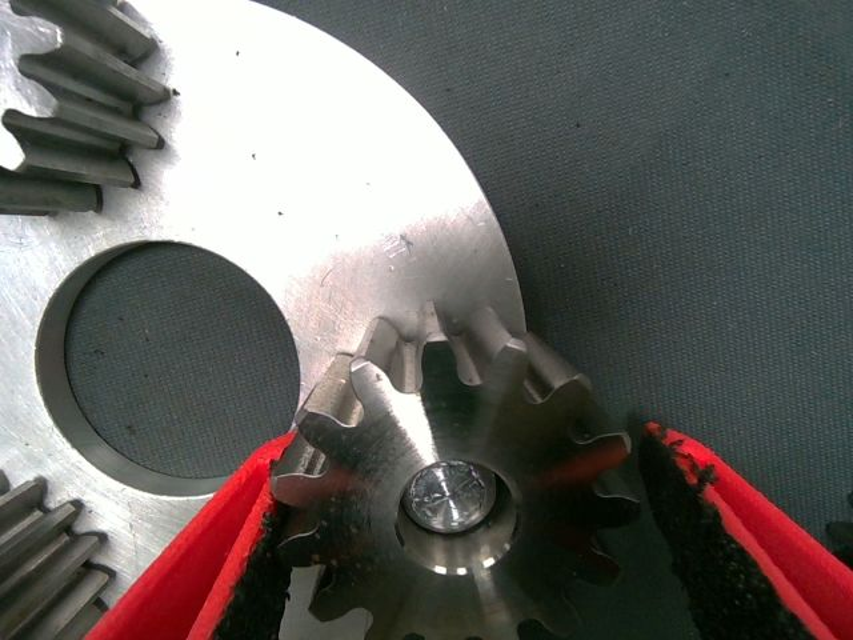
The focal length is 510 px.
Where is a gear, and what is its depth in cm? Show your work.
Position in the image: (496, 410)
Opposite edges: (273, 484), (611, 469)
Span in pixels = sqrt((611 - 273)^2 + (484 - 469)^2) = 338 px
True span: about 4.7 cm
Depth = focal length * true span / span in pixels = 510 * 4.7 / 338 = 7.1 cm
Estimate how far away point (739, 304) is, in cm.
10.5
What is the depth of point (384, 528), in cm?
7.1
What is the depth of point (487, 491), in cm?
7.4
